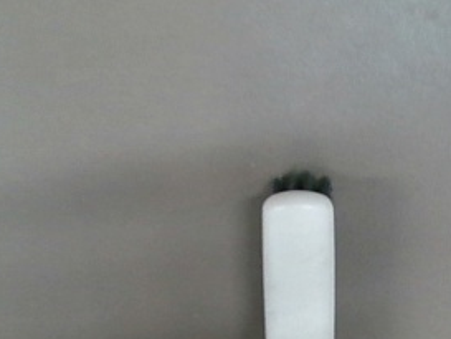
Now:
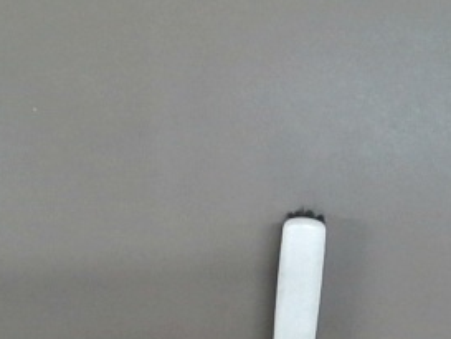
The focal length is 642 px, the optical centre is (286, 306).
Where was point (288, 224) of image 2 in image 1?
[269, 204]
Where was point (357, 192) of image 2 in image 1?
[381, 136]
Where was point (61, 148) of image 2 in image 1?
out of view
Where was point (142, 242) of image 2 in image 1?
[52, 249]
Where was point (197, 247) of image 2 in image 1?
[136, 249]
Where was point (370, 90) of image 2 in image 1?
out of view
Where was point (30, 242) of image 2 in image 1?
out of view
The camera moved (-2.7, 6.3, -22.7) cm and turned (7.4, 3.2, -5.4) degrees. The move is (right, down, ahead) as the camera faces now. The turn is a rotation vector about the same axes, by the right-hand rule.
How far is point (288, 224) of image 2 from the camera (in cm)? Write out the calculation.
In image 1: (269, 204)
Lens distortion: small
With the camera's turn undone = (269, 204) rotated by (-7.4, -3.2, 5.4) degrees = (239, 285)
Shift in y = 285 - 224 = 61 px
Pixels from centre = 285 - 306 = -21 px
Depth = (focal length * move down - pixels from centre * move ahead) / shift = (642 * 6.3 - (-21) * (-22.7)) / 61 = (4044.6 - 476.7) / 61 = 3567.9 / 61 = 58.5 cm
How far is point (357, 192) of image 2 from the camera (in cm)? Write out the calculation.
In image 1: (381, 136)
Lens distortion: small
With the camera's turn undone = (381, 136) rotated by (-7.4, -3.2, 5.4) degrees = (354, 231)
Shift in y = 231 - 192 = 39 px
Pixels from centre = 231 - 306 = -75 px
Depth = (focal length * move down - pixels from centre * move ahead) / shift = (642 * 6.3 - (-75) * (-22.7)) / 39 = (4044.6 - 1702.5) / 39 = 2342.1 / 39 = 60.1 cm
